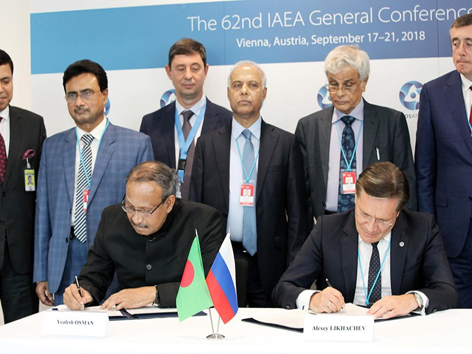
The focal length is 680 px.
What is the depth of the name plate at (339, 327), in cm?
241.0
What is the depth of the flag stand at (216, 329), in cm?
253.7
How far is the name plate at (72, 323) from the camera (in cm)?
258.4
